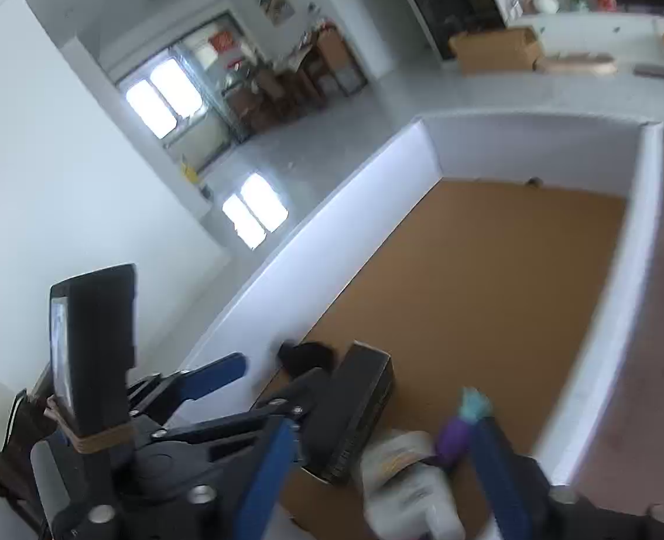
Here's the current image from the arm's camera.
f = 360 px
the depth at the box at pixel (637, 233) in cm? Number only. If it isn't there, say "n/a". Answer: 15.4
From this vantage point, how far off is the purple toy in cm? Number only. If it isn't there, say "n/a". Answer: 21.7
Determine whether the black carton or the surface at (157, 217) is closer to the camera. If it isn't there, say "n/a". Answer: black carton
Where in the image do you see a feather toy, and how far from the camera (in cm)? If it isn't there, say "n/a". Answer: n/a
